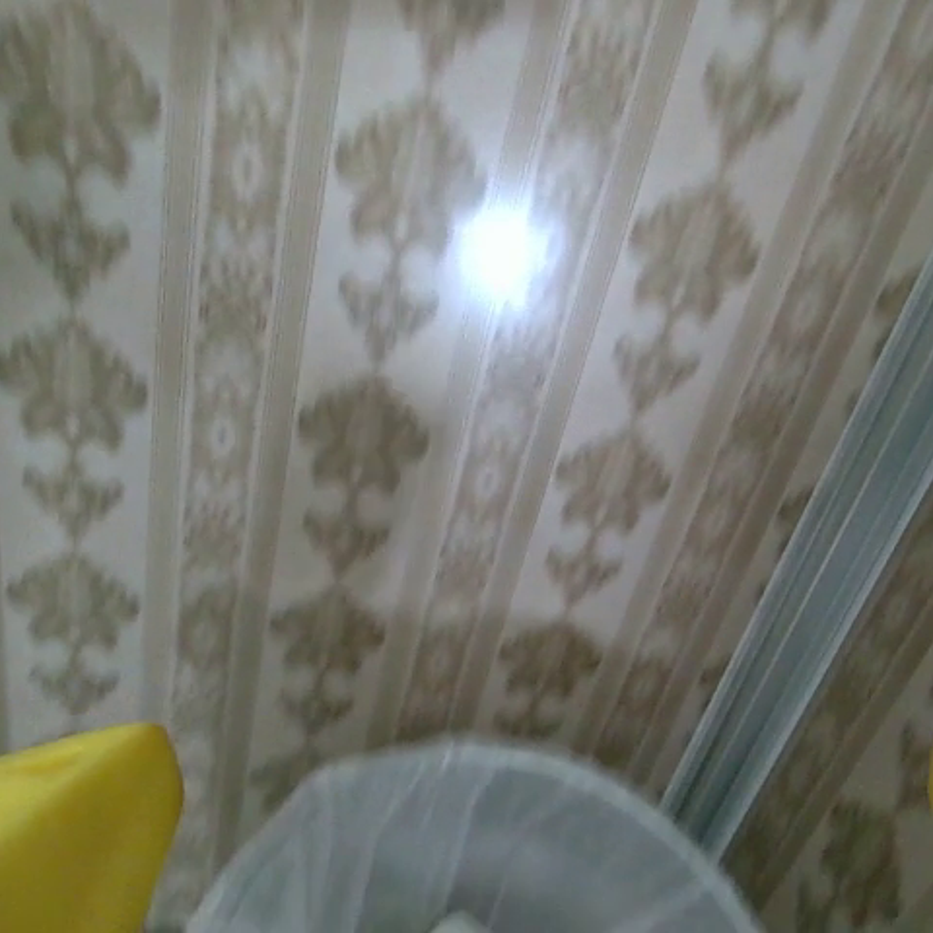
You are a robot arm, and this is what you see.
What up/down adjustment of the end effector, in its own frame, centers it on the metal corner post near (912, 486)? Go 11.6 centimeters down.
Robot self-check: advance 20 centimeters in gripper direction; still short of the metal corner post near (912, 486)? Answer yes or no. Yes
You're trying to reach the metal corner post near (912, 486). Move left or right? Right, judging by the image.
